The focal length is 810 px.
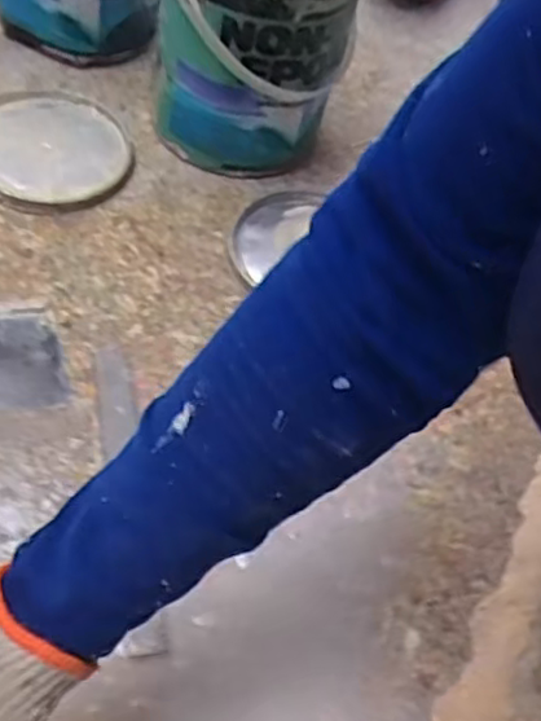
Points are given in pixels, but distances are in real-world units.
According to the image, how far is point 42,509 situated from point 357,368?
0.950 ft

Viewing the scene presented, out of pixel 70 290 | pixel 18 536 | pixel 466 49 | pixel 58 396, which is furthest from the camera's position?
pixel 70 290

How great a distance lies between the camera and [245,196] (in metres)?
0.765

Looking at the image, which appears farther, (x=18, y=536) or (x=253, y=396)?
(x=18, y=536)

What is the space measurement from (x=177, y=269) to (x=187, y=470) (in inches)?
15.11

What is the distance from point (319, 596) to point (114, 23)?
2.002 ft

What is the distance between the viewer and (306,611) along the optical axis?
0.527m

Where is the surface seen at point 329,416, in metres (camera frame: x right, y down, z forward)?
(0.023, 0.023, 0.330)

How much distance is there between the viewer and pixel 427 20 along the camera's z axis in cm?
110.3

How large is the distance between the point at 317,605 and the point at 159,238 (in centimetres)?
34.9

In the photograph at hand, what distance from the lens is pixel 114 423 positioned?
0.580 meters

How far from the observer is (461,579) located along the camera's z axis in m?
0.565

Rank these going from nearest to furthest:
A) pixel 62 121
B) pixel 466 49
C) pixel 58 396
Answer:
pixel 466 49
pixel 58 396
pixel 62 121

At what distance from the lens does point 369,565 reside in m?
0.554

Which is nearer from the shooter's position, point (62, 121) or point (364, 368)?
point (364, 368)

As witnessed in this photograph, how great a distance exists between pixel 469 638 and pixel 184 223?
1.365ft

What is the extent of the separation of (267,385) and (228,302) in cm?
36.0

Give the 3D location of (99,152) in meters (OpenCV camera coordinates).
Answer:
(-0.163, -0.196, 0.764)

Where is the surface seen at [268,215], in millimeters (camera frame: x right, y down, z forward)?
(-3, -131, 746)

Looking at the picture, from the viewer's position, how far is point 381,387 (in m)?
0.332

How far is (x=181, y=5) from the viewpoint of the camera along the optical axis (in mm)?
679

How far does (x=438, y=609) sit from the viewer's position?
0.547m

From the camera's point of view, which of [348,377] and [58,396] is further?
[58,396]
